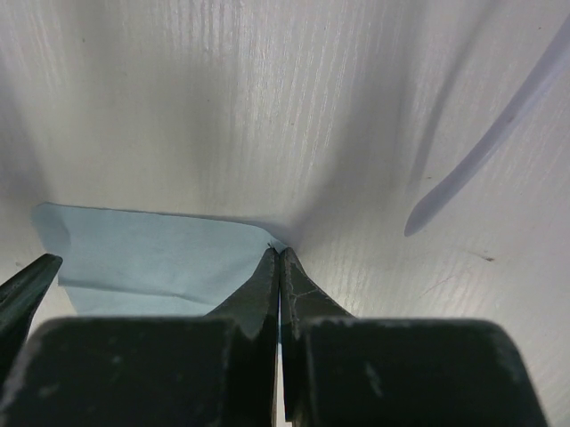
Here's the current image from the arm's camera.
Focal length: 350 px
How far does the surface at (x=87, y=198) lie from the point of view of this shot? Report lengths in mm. Somewhere near 152 millimeters.
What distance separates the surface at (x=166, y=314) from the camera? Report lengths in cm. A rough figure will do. Close to 19 centimeters.
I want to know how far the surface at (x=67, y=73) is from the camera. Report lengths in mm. It's roughly 123 millimeters from the lens.
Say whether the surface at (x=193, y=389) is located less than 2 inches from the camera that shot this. Yes
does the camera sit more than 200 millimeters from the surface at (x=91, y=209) No
